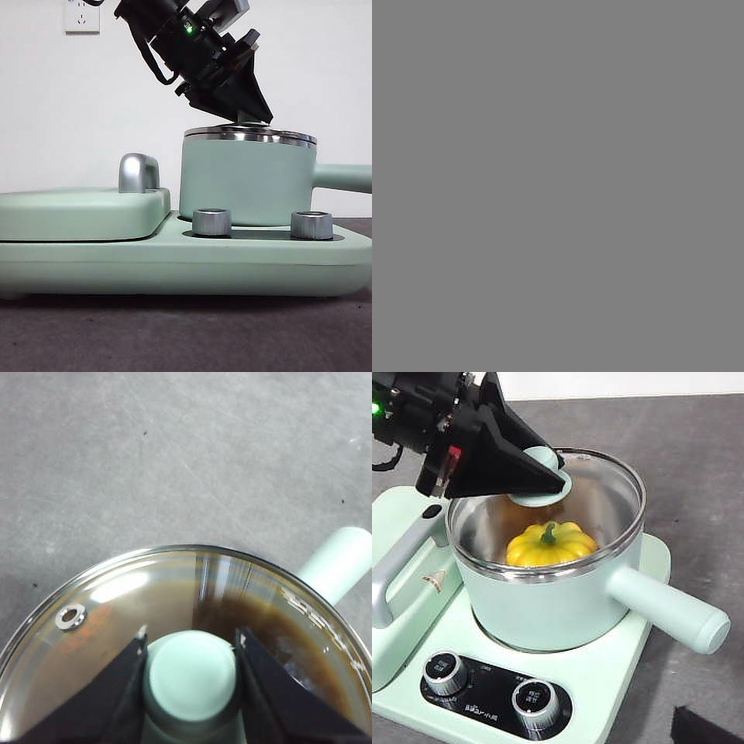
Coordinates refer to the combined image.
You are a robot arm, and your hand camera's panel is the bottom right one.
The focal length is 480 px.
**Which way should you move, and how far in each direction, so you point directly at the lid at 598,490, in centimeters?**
right: 8.4, up: 2.3

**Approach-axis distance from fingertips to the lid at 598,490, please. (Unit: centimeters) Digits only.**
29.1

